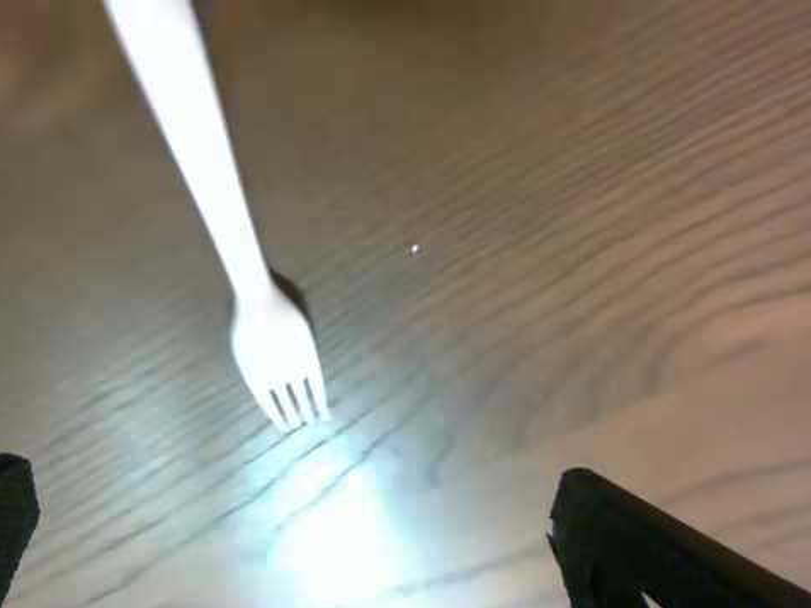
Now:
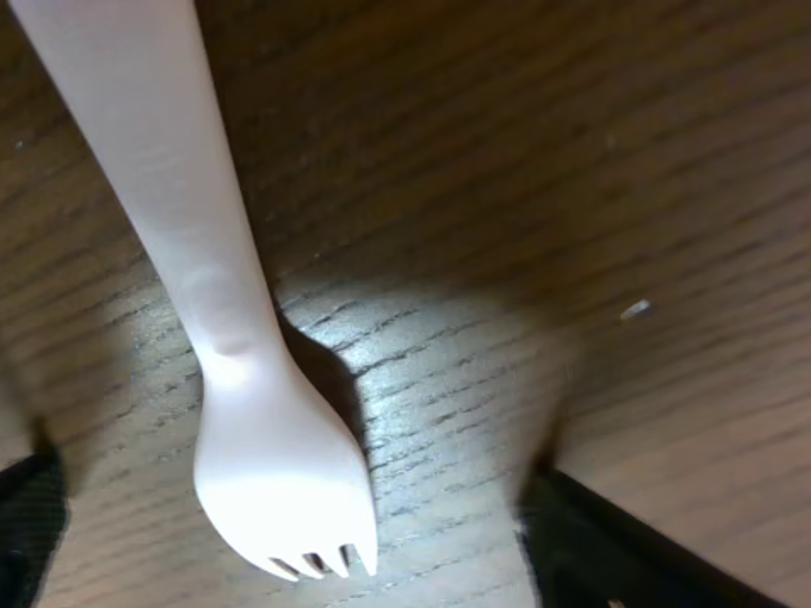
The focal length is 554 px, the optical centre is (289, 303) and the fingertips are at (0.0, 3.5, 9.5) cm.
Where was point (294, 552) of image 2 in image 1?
[281, 384]
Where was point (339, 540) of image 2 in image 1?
[302, 375]
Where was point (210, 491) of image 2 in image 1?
[239, 343]
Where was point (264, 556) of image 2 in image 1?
[266, 389]
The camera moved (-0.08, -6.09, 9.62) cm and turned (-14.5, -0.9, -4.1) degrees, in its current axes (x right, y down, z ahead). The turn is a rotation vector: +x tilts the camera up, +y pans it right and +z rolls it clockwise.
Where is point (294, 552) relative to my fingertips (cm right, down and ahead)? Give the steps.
Match in image 1: (281, 384)
Lens distortion: small
Corrected for the turn = (281, 384) rotated by (14.5, 0.9, 4.1) degrees = (289, 243)
Parallax in y = 243 - 552 = -309 px
Pixels from centre = 243 - 303 = -60 px
Depth = (focal length × move down - pixels from centre × move ahead) / parallax = (554 × (-6.09) - (-60) × 9.62) / (-309) = (-3373.86 - (-577.2)) / (-309) = -2796.66 / (-309) = 9.1 cm
Right of the camera = (x - centre x) × depth / focal length = (294 - 289) × 9.1 / 554 = 0.1 cm
Down from the camera = (y - centre y) × depth / focal length = (552 - 303) × 9.1 / 554 = 4.1 cm
Offset = (right, down, depth) - fingertips = (0.1, 4.1, 9.1) - (0.0, 3.5, 9.5) = (0.1, 0.6, -0.4) cm
Would the fingertips close on that exact spot? yes
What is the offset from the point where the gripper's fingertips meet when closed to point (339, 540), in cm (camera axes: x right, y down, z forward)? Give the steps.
Match in image 1: (302, 375)
Lens distortion: small
Corrected for the turn = (302, 375) rotated by (14.5, 0.9, 4.1) degrees = (311, 235)
Parallax in y = 235 - 540 = -305 px
Pixels from centre = 235 - 303 = -68 px
Depth = (focal length × move down - pixels from centre × move ahead) / parallax = (554 × (-6.09) - (-68) × 9.62) / (-305) = (-3373.86 - (-654.16)) / (-305) = -2719.7 / (-305) = 8.9 cm
Right of the camera = (x - centre x) × depth / focal length = (339 - 289) × 8.9 / 554 = 0.8 cm
Down from the camera = (y - centre y) × depth / focal length = (540 - 303) × 8.9 / 554 = 3.8 cm
Offset = (right, down, depth) - fingertips = (0.8, 3.8, 8.9) - (0.0, 3.5, 9.5) = (0.8, 0.3, -0.6) cm
Would the fingertips close on that exact spot? yes
